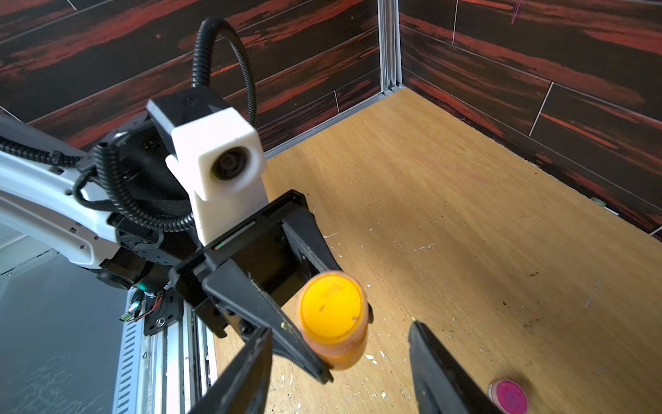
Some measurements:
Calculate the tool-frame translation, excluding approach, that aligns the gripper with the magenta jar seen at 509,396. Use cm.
Move 19.8 cm right and 21.4 cm down.
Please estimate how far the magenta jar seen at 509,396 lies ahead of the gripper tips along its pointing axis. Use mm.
Estimated 85 mm.
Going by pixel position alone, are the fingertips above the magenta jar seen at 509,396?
Yes.
